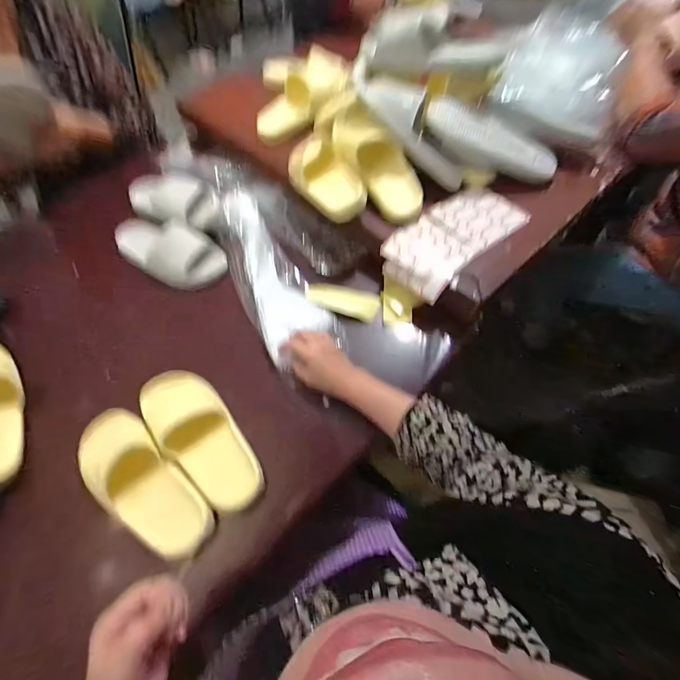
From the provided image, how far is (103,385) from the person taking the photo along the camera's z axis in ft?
1.98

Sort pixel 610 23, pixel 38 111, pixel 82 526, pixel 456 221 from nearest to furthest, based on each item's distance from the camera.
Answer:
1. pixel 82 526
2. pixel 456 221
3. pixel 38 111
4. pixel 610 23

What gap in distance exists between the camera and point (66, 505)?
545 mm

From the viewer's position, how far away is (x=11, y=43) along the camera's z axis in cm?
83.9

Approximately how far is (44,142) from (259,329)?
73.7cm

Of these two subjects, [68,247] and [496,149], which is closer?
[496,149]

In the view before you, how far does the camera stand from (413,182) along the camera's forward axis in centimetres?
67.4

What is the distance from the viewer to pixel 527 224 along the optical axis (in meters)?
0.65

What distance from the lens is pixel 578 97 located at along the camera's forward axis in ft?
2.90

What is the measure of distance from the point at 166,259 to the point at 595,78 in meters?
1.07

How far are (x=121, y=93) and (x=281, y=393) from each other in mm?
1007

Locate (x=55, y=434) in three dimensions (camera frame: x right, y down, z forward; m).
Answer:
(-0.459, 0.153, 0.568)

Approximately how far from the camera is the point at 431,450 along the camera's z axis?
45.8cm

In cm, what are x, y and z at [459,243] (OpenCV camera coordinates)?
(21.6, -17.3, 63.5)

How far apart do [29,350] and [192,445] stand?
38.1cm

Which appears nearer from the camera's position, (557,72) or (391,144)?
(391,144)

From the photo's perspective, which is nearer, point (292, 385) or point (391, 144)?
point (292, 385)

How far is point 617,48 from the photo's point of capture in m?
0.87

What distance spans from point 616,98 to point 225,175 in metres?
0.89

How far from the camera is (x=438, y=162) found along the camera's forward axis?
713mm

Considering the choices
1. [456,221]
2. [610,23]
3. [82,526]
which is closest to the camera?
[82,526]

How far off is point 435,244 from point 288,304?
28.9 centimetres

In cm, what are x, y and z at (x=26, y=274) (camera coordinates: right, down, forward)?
(-86.2, -18.1, 97.0)
